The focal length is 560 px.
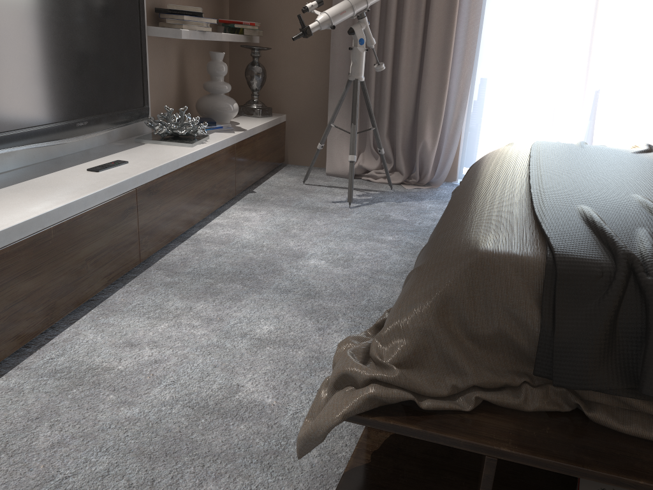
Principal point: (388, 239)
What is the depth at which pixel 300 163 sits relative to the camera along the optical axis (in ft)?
14.6

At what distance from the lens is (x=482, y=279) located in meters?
1.16

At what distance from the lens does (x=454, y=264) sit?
120 cm

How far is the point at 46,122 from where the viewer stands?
6.69ft

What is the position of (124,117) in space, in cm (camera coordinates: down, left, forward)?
(-55, 119, 254)

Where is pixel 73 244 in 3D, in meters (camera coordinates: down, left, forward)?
(0.02, 1.03, 1.84)

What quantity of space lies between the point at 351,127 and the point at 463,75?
105 cm

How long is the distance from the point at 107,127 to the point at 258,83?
1712 millimetres

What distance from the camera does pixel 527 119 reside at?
4.15 metres

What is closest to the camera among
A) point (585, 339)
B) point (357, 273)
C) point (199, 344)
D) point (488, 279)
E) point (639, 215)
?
point (585, 339)

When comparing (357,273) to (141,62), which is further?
(141,62)

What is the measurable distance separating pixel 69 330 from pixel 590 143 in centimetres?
355

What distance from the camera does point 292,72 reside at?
4.23 metres

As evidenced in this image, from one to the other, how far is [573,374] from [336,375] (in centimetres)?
47

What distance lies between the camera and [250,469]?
4.25 ft

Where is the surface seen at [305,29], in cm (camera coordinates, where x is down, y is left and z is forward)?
(-120, 47, 320)

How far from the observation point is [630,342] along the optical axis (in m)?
1.09

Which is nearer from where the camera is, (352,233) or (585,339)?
(585,339)

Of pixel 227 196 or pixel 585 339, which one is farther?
pixel 227 196

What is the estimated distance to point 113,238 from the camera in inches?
81.7

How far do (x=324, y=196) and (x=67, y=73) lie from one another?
1736mm

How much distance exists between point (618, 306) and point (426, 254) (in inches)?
18.6

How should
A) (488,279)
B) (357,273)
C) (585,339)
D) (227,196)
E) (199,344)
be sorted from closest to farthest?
(585,339), (488,279), (199,344), (357,273), (227,196)
